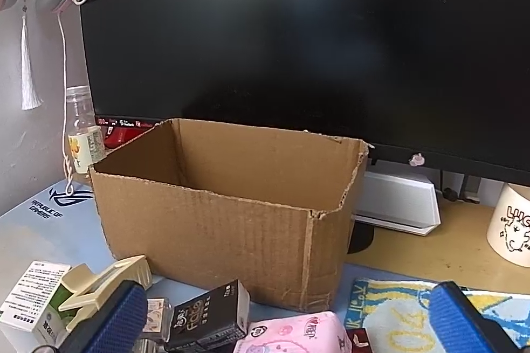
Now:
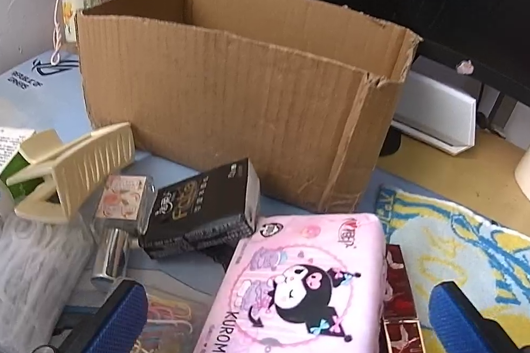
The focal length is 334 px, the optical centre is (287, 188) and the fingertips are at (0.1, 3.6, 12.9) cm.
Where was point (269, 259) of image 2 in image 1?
[257, 352]
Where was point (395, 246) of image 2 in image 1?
[361, 329]
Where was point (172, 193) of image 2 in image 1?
[185, 310]
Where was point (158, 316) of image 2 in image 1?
out of view
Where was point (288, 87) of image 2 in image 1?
[258, 227]
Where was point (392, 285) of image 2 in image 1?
out of view
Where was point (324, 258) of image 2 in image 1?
[294, 348]
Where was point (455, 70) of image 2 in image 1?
[408, 164]
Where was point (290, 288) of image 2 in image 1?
out of view
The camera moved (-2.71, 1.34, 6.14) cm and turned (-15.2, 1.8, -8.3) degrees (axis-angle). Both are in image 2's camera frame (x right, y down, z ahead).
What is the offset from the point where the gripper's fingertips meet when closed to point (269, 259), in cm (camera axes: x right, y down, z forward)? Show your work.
In image 1: (257, 352)
Lens distortion: too large to triangulate
Estimated depth ≈ 14.2 cm
Right of the camera = (x − centre x) × depth / focal length = (269 − 287) × 14.2 / 334 = -0.8 cm
Down from the camera = (y − centre y) × depth / focal length = (259 − 188) × 14.2 / 334 = 3.0 cm
Offset = (right, down, depth) − fingertips = (-0.8, 3.0, 14.2) − (0.1, 3.6, 12.9) = (-0.9, -0.6, 1.3) cm
Would closing now pinch that exact spot? maybe
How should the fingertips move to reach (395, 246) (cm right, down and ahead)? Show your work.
In image 1: (361, 329)
Lens distortion: noticeable, but triangulation still works here
With the camera's turn undone = (361, 329) rotated by (15.2, -1.8, 8.3) degrees = (332, 240)
Parallax in x = 332 − 395 = -63 px
Pixels from centre = 332 − 287 = 45 px
Depth = (focal length × move right − pixels from centre × move ahead) / parallax = (334 × (-2.71) − 45 × 6.14) / (-63) = (-905.14 − 276.3) / (-63) = -1181.44 / (-63) = 18.8 cm
Right of the camera ≈ 6.3 cm
Down from the camera ≈ 3.4 cm
Offset = (right, down, depth) − fingertips = (6.3, 3.4, 18.8) − (0.1, 3.6, 12.9) = (6.2, -0.2, 5.9) cm
Would closing now pinch that exact spot? no
